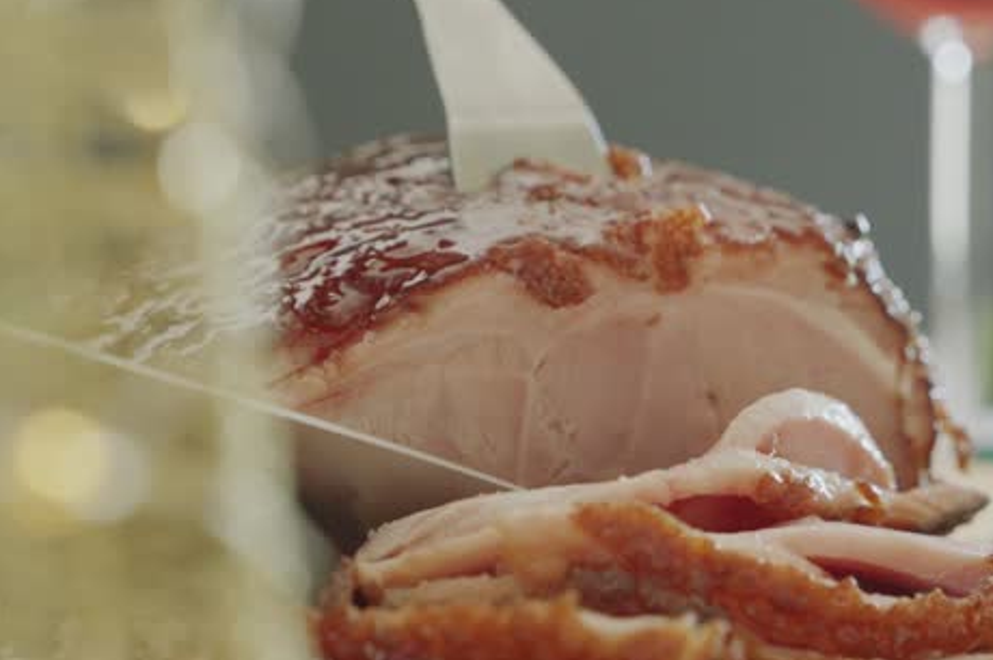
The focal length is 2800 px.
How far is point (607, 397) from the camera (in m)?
0.340
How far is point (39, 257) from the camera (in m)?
0.185
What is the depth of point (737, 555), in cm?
27.7
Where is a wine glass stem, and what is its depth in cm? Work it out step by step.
Pixel: (955, 218)
Edges: (942, 20), (959, 413)
Size in the image = sqrt((959 - 942)^2 + (413 - 20)^2) = 393 px
Physical size ≈ 9.0 cm
Distance from the camera = focal length * physical size / size in the image = 2800 * 9.0 / 393 = 64.1 cm
